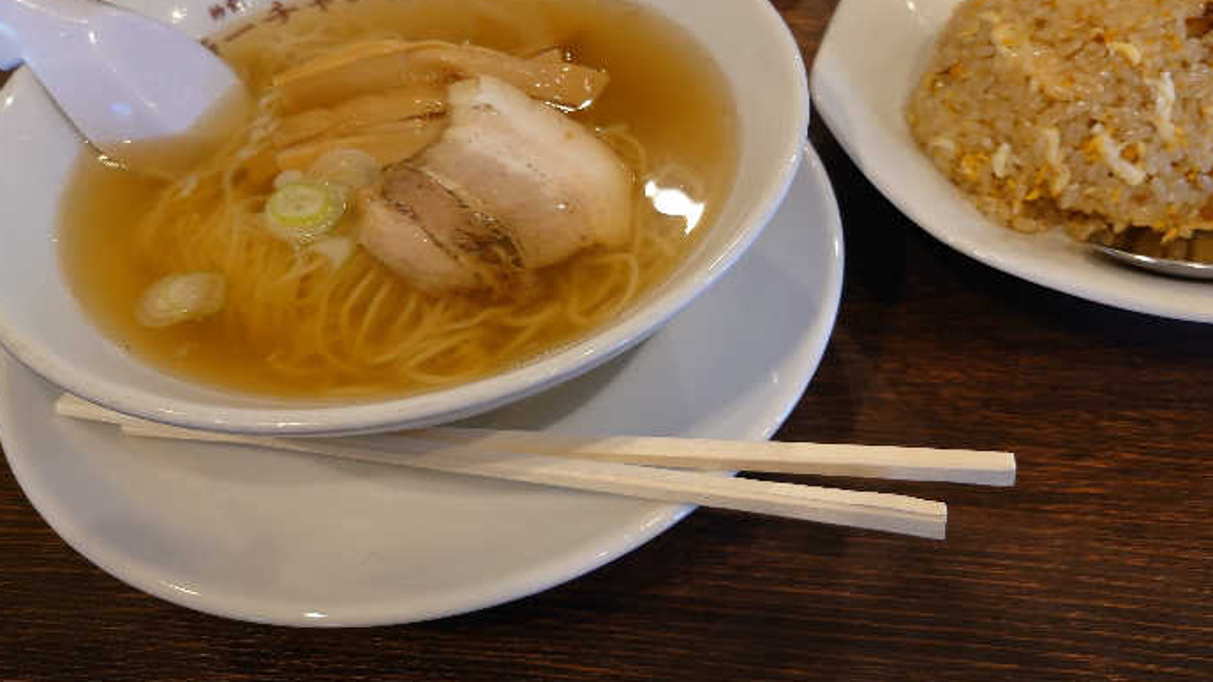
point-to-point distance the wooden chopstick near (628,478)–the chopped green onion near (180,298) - 11.8cm
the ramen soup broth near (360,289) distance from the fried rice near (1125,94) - 20.9cm
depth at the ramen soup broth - 29.3cm
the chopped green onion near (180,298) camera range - 28.1cm
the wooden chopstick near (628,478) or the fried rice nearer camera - the wooden chopstick
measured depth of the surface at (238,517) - 24.8cm
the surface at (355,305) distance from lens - 29.1cm
